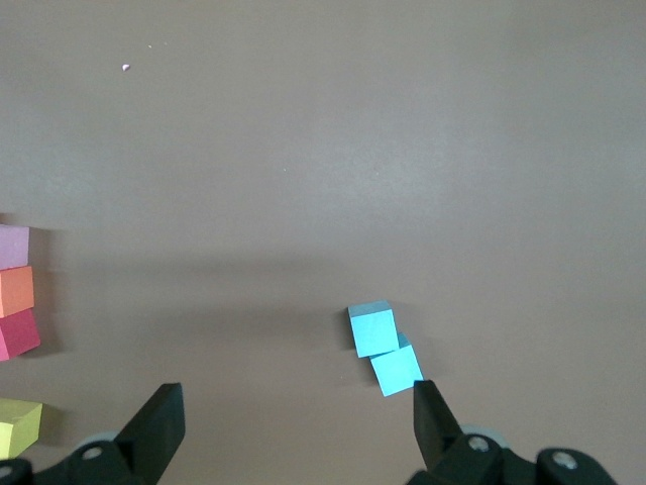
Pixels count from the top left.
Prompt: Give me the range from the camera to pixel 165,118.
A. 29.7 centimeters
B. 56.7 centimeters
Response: B

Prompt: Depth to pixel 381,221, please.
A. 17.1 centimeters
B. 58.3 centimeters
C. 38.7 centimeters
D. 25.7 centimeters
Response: B

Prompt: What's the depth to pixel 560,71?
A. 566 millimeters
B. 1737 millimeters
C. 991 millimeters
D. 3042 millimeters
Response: A

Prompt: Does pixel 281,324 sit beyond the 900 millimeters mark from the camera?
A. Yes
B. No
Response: B

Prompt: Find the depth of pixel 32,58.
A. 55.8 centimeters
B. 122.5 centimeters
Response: A

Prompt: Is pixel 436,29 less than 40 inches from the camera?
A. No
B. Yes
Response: B

